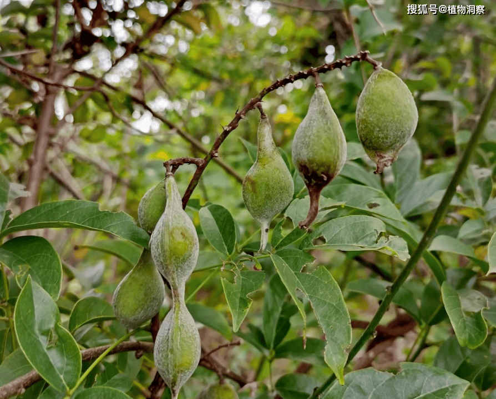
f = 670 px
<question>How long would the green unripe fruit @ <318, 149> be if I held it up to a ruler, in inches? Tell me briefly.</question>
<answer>It's 2.7 inches long.</answer>
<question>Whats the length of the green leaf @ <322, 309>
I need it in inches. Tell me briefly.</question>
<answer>around 2.7 inches</answer>
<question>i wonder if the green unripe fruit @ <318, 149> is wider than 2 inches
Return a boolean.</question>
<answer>False</answer>
